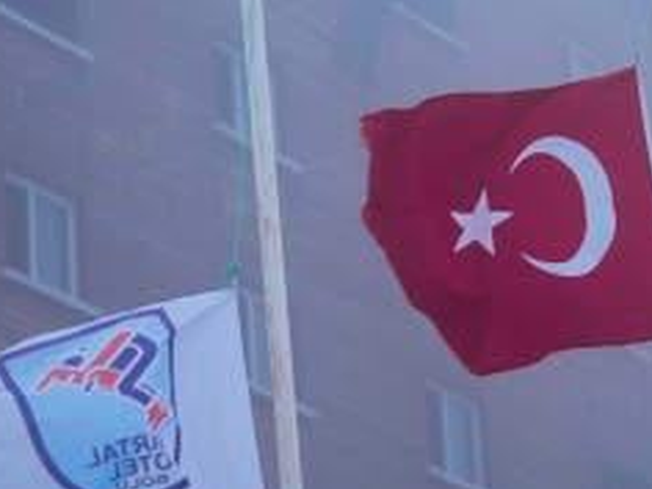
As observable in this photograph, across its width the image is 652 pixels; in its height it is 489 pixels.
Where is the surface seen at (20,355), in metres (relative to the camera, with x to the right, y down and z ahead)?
(-1.84, 0.67, 20.64)

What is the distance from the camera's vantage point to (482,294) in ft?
54.6

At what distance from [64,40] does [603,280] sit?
19847 millimetres

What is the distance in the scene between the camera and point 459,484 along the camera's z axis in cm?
3877

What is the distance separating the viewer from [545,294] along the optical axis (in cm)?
1651

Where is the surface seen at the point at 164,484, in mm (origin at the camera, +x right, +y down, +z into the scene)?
(-943, 1405, 19898)

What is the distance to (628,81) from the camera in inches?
664

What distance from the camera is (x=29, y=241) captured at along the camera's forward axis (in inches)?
1342

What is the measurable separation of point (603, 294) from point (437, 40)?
25736 millimetres

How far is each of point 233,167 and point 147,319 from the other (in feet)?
56.0

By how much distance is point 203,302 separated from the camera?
20.4 m

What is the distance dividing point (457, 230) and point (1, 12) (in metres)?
18.6

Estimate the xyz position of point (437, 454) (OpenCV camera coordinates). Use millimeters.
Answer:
(1282, 2408, 38847)

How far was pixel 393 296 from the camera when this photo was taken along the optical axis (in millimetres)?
39091

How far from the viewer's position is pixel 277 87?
126ft

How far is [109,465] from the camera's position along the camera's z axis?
20.1 metres

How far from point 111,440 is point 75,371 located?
0.51 metres
